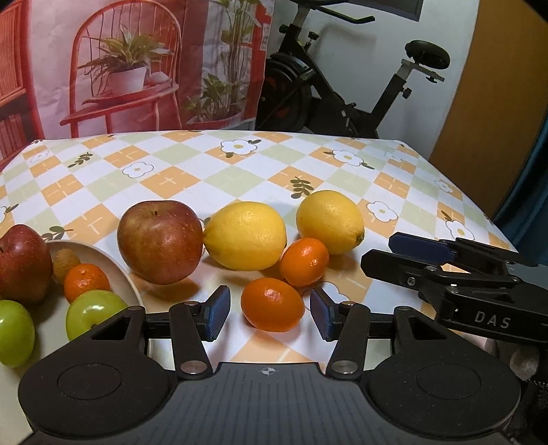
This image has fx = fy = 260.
The estimated distance from the table located at (191, 177) to the small orange mandarin located at (272, 304) is 21.3 centimeters.
The estimated depth of the small orange mandarin located at (272, 304) from the camera is 14.1 centimeters.
In the depth comparison of the table located at (191, 177) and the spot at pixel (469, 107), the closer one is the table located at (191, 177).
Between the spot at pixel (296, 68) and the spot at pixel (161, 302), the distance is 125.6 centimeters.
In the real scene, the spot at pixel (275, 107) and the spot at pixel (469, 107) are separated by 96.7 centimeters, point to point.
